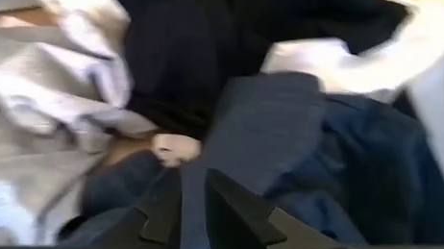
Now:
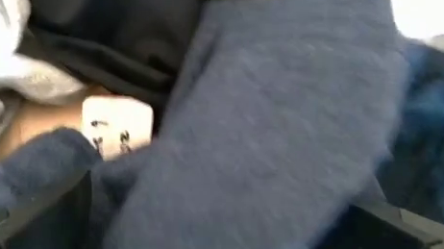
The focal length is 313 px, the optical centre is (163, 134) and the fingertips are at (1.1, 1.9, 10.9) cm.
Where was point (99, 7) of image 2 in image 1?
[168, 82]
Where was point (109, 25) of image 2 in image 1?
[172, 92]
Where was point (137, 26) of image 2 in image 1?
[190, 93]
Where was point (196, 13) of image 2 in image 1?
[221, 84]
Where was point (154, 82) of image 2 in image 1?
[199, 124]
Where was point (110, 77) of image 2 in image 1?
[171, 122]
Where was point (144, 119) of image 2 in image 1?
[194, 148]
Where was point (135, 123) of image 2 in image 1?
[188, 150]
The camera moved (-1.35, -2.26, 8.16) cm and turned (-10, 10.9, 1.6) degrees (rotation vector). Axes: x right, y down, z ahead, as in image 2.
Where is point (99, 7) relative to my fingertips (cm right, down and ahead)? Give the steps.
Same point in image 1: (168, 82)
Lens distortion: small
Corrected for the turn = (168, 82) rotated by (10, -10.9, -1.6) degrees = (104, 23)
Parallax in y = 23 - 7 = 16 px
Pixels from centre = 23 - 134 = -111 px
Depth = (focal length · move down - pixels from centre · move ahead) / parallax = (313 · (-2.26) - (-111) · 8.16) / 16 = (-707.38 - (-905.76)) / 16 = 198.38 / 16 = 12.4 cm
Right of the camera = (x - centre x) · depth / focal length = (99 - 163) · 12.4 / 313 = -2.5 cm
Down from the camera = (y - centre y) · depth / focal length = (7 - 134) · 12.4 / 313 = -5.0 cm
Offset = (right, down, depth) - fingertips = (-2.5, -5.0, 12.4) - (1.1, 1.9, 10.9) = (-3.6, -6.9, 1.5) cm
Between the fingers? no
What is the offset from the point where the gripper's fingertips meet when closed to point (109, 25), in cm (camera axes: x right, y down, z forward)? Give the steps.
Same point in image 1: (172, 92)
Lens distortion: small
Corrected for the turn = (172, 92) rotated by (10, -10.9, -1.6) degrees = (109, 34)
Parallax in y = 34 - 25 = 9 px, too small to triangulate
Depth by eye ≈ 13.2 cm
Right of the camera = (x - centre x) · depth / focal length = (109 - 163) · 13.2 / 313 = -2.3 cm
Down from the camera = (y - centre y) · depth / focal length = (25 - 134) · 13.2 / 313 = -4.6 cm
Offset = (right, down, depth) - fingertips = (-2.3, -4.6, 13.2) - (1.1, 1.9, 10.9) = (-3.4, -6.5, 2.3) cm
Between the fingers? no
